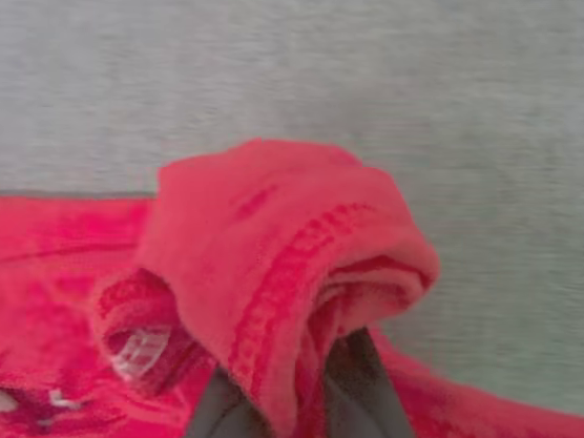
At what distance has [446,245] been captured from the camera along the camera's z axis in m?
0.164

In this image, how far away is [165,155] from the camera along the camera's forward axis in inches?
7.63

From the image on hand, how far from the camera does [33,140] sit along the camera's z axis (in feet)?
0.694

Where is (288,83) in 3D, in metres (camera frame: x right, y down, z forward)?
(-0.001, -0.047, 0.185)

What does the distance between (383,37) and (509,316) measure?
100mm

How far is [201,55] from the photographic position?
19.6 cm

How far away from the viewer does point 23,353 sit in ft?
0.624

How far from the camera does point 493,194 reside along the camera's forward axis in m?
0.162

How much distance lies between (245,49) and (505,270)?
11.8 cm

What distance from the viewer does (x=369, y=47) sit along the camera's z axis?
17.9 cm

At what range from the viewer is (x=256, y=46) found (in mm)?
190

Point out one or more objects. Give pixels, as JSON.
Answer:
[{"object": "stitched hem", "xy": [286, 284]}]

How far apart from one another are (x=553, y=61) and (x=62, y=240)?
18.0 cm

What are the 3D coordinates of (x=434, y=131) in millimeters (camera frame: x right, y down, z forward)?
(46, -28, 169)
